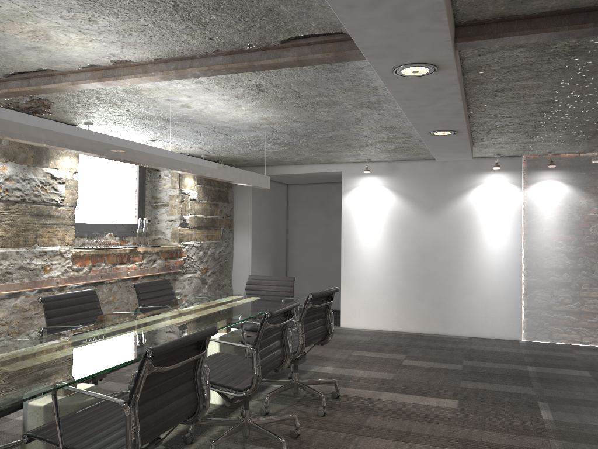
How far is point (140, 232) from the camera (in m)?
5.413
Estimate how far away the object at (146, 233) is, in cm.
553.8
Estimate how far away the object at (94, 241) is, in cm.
487.9
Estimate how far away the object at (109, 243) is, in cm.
508.3
